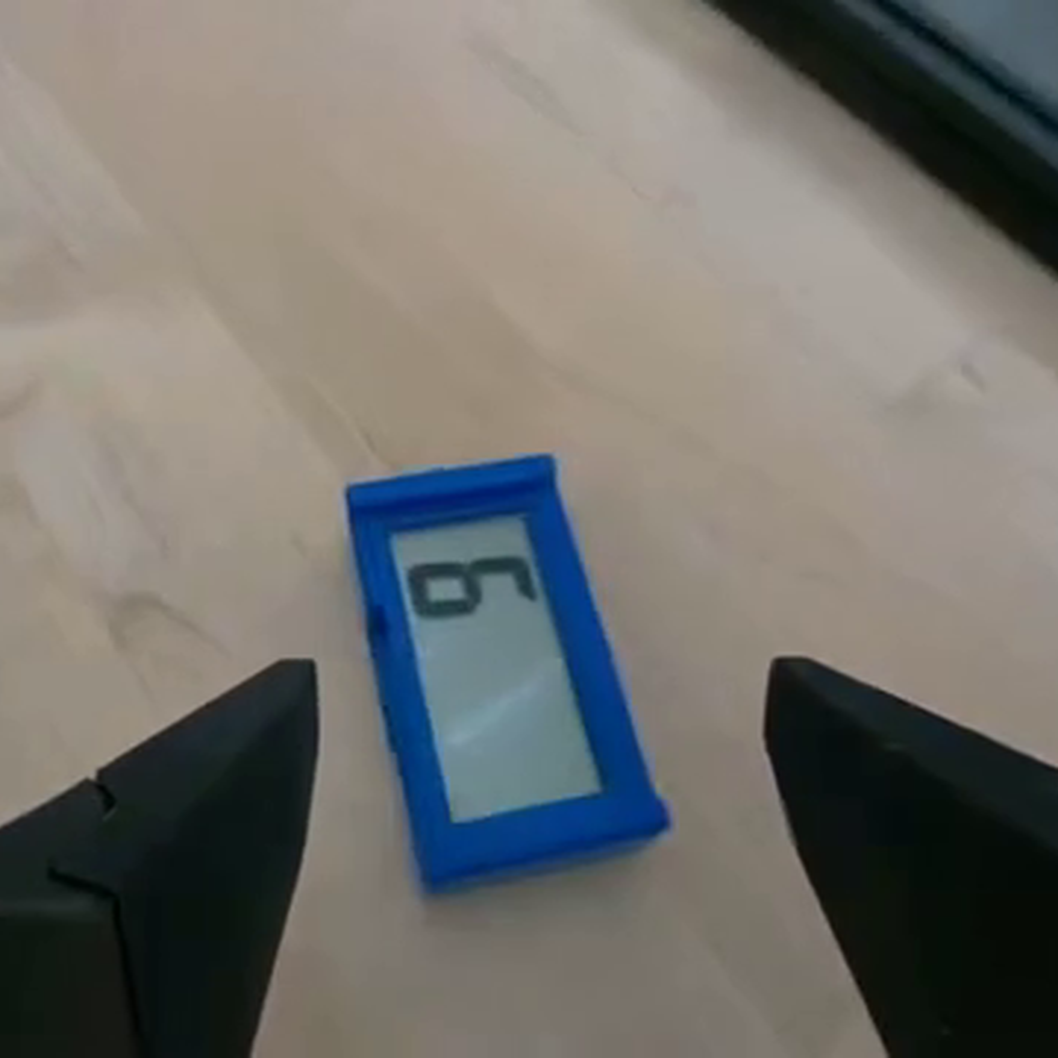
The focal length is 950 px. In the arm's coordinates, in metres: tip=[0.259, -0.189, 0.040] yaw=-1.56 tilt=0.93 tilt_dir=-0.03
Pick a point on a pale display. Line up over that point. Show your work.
Pale display: at (504, 674)
Going straight down, the gripper lands at: (507, 788)
Error right in the picture ≈ 0.000 m
Error up in the picture ≈ 0.018 m
Picture right, in the arm's axes = (cos(yaw), sin(yaw)) = (cos(-1.56), sin(-1.56)) = (0.011, -1.000)
Picture up, in the arm's axes = (-sin(yaw), cos(yaw)) = (1.000, 0.011)
Move = error right · picture right + error up · picture up = 0.000 · (0.011, -1.000) + 0.018 · (1.000, 0.011) = (0.018, 0.000) m
Target = tip + move = (0.259, -0.189) + (0.018, 0.000) = (0.277, -0.189) m
Length of the move = √(0.018² + 0.000²) = 0.018 m
Lined up already (within 0.02 m)? 0.018 < 0.02, so yes
